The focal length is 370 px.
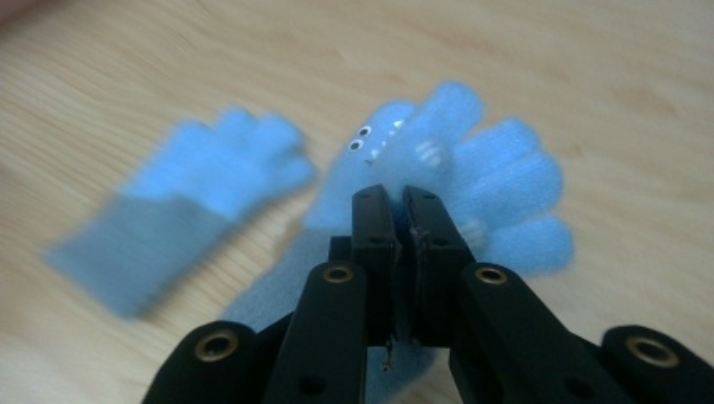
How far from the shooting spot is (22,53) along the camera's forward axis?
10.14 inches

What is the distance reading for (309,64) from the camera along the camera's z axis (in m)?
0.25

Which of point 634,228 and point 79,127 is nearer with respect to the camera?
point 634,228

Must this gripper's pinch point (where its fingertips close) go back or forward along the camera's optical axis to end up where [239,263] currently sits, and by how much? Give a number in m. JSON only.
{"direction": "forward", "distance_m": 0.069}

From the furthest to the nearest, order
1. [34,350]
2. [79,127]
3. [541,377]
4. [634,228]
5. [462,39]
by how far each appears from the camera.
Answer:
[462,39]
[79,127]
[634,228]
[34,350]
[541,377]

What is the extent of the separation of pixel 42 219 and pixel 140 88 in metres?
0.10

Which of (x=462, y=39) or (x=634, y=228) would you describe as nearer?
(x=634, y=228)

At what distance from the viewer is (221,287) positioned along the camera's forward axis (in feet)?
0.58

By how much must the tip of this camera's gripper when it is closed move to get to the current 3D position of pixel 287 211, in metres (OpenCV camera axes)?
(-0.046, -0.001, 0.084)

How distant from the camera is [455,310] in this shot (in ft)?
0.25

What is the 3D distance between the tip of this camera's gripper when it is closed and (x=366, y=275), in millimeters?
41

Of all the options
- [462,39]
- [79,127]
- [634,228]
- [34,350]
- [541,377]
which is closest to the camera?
[541,377]

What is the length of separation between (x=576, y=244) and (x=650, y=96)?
133 mm

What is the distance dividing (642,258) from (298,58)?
0.778 ft

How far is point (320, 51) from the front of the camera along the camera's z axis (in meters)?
0.26

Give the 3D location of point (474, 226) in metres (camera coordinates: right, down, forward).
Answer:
(0.044, 0.009, 0.137)

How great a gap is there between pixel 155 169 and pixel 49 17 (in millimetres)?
192

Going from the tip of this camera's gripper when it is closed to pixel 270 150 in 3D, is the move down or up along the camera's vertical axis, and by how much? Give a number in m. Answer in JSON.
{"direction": "up", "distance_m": 0.034}

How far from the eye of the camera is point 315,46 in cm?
26.2

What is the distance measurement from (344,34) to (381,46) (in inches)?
1.17

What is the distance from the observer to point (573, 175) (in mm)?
208

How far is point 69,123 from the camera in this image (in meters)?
0.23

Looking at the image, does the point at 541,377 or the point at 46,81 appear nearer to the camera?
the point at 541,377

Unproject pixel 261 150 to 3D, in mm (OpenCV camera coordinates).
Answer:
(-52, -28, 200)

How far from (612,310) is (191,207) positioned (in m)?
0.21

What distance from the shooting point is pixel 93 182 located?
204 millimetres

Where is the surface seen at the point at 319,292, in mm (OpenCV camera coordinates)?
(-7, 17, 68)
